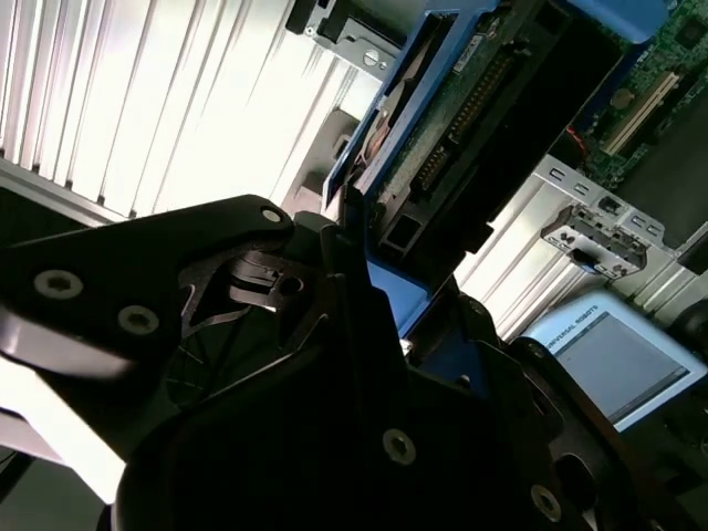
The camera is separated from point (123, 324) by 6.6 cm.
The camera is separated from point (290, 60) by 44.1 cm.
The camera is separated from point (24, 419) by 7.6 cm.
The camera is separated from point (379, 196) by 14.6 cm.
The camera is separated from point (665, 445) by 190.3 cm.
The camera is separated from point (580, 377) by 59.5 cm.
